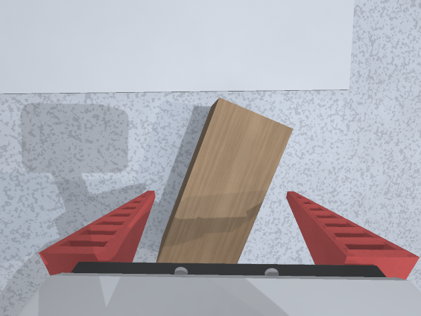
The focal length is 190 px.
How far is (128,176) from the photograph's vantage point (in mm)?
168

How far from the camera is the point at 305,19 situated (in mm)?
167

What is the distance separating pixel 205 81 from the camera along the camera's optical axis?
0.164 m

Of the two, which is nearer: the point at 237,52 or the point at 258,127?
the point at 258,127

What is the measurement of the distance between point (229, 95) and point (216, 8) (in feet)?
0.230

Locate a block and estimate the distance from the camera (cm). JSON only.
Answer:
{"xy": [223, 186], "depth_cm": 13.4}

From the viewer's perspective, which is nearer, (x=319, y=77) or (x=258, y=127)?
(x=258, y=127)

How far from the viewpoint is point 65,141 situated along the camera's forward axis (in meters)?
0.159

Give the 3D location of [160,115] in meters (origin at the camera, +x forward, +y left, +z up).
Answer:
(0.165, 0.044, 0.037)

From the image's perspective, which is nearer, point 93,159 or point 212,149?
point 212,149

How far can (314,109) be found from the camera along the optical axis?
18.1 cm

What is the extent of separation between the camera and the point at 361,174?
19.7 centimetres

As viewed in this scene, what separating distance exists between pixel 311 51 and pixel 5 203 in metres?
0.296

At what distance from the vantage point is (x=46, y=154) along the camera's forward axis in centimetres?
15.8

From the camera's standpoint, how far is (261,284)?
64 millimetres

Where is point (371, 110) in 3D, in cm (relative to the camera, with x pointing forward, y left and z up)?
(18.9, -15.9, 4.7)

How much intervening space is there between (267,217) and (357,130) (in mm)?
125

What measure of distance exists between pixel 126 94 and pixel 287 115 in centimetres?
14.5
